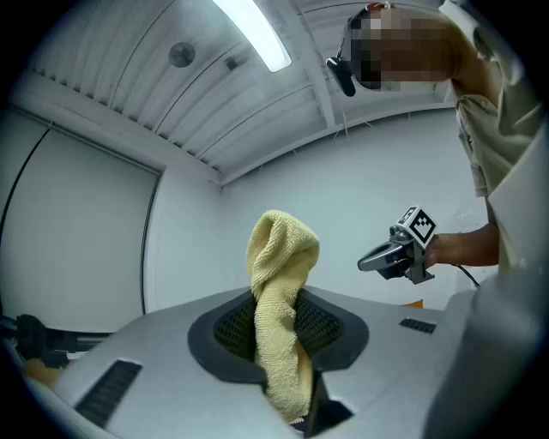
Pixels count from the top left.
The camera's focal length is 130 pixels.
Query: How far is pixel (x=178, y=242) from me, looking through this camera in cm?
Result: I'd say 139 cm.
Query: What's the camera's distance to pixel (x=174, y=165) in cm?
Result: Roughly 152 cm.
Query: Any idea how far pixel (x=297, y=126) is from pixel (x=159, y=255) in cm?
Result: approx 233 cm
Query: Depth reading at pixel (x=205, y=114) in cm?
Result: I'd estimate 118 cm.
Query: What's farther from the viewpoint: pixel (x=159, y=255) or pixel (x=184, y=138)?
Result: Pixel (x=184, y=138), I'd say.
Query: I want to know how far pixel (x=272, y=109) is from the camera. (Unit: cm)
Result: It's 126 cm away.
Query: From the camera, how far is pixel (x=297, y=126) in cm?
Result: 151 cm or so.
